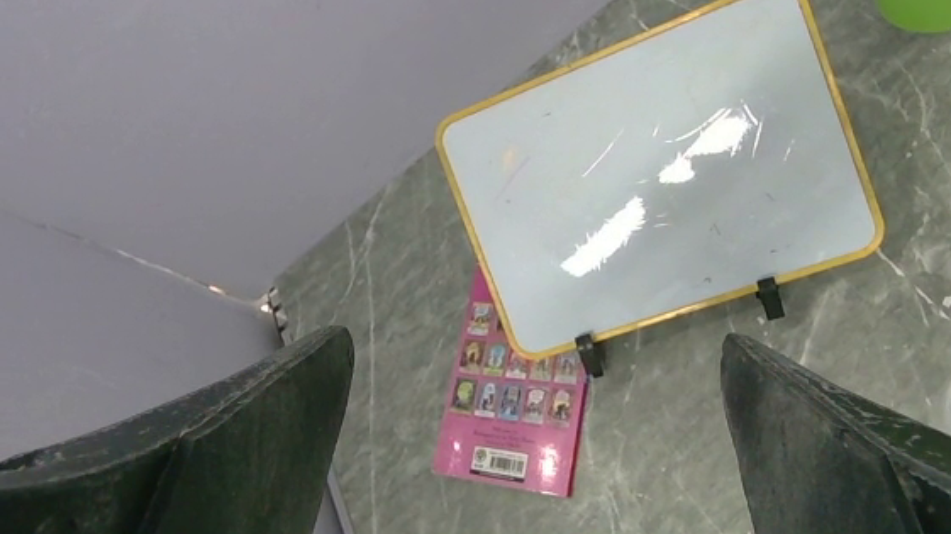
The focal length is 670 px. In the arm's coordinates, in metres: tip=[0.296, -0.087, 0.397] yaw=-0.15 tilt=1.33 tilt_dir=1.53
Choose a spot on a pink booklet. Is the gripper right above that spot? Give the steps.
Pink booklet: pixel (514, 409)
Spot straight below the gripper: (775, 498)
Offset right in the picture ≈ -0.205 m
Offset up in the picture ≈ 0.080 m
Picture right, in the arm's axes = (cos(yaw), sin(yaw)) = (cos(-0.15), sin(-0.15)) = (0.989, -0.149)
Picture up, in the arm's axes = (-sin(yaw), cos(yaw)) = (0.149, 0.989)
Move = offset right × picture right + offset up × picture up = -0.205 × (0.989, -0.149) + 0.080 × (0.149, 0.989) = (-0.191, 0.110) m
Goal = tip + move = (0.296, -0.087) + (-0.191, 0.110) = (0.105, 0.023) m
Length of the move = √((-0.191)² + 0.110²) = 0.220 m
Lined up (within 0.02 m)? 0.220 ≥ 0.02, so no
